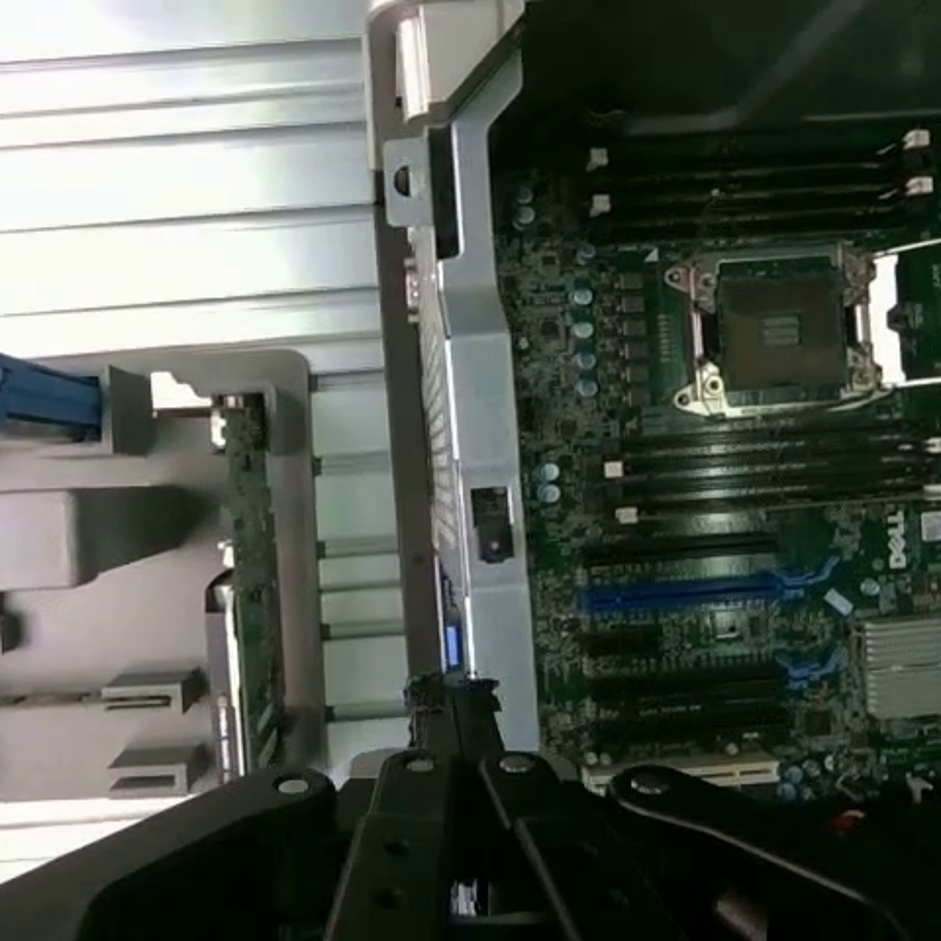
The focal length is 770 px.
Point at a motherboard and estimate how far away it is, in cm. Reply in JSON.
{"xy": [785, 530], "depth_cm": 35.2}
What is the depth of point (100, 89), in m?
0.365
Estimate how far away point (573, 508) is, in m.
0.350
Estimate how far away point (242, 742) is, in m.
0.291
